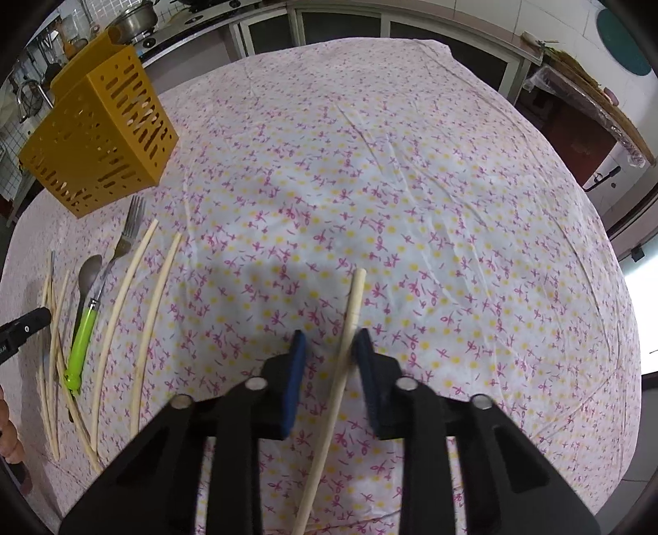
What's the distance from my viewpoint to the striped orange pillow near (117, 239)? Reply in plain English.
I can't tell, because I don't see any striped orange pillow.

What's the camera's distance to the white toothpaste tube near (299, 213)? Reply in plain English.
There isn't a white toothpaste tube in this view.

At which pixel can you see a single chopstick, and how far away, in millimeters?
(355, 296), 129 millimeters

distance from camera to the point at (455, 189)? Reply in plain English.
Around 153 millimeters.

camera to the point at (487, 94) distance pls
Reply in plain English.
Roughly 202 millimeters.

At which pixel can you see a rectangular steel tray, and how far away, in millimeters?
The camera can't see the rectangular steel tray from here.

